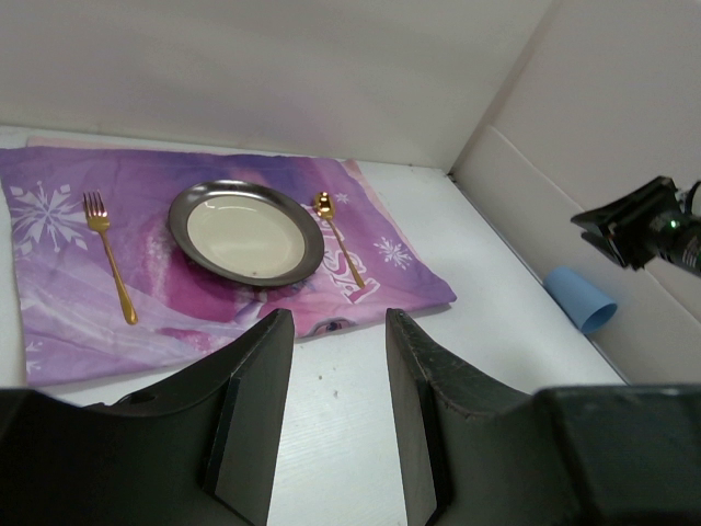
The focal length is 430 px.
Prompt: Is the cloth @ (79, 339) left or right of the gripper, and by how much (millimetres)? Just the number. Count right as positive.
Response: -272

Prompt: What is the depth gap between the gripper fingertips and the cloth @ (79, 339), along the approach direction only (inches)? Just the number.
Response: 5.3

